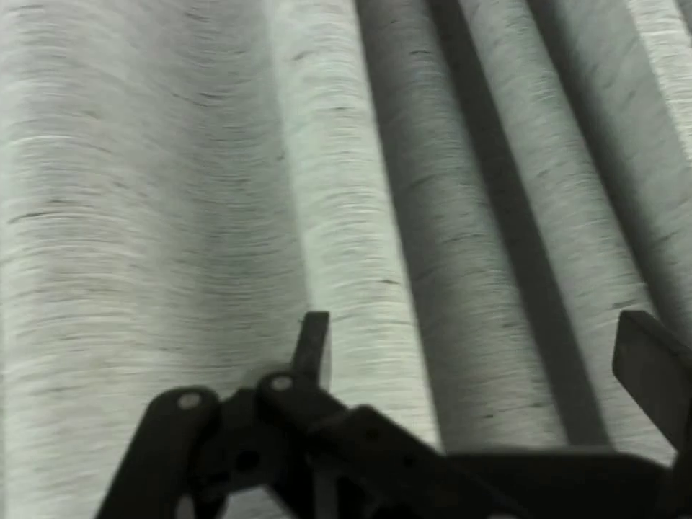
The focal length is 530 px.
> Is the distance from the camera to point (264, 383) smaller than the distance from the camera to point (534, 495)?
No
> Range to point (300, 344)?
0.135 m
> From this vantage point, how far off is point (220, 410)?
0.112 m
> What's the distance from my viewpoint to point (606, 465)?
0.091 m
> From the camera, how far is point (580, 473)?
0.089 m
> What depth would a depth sensor at the camera report for point (258, 484)?
0.116 m
> So how far is point (300, 344) from point (264, 383)?
0.021 m
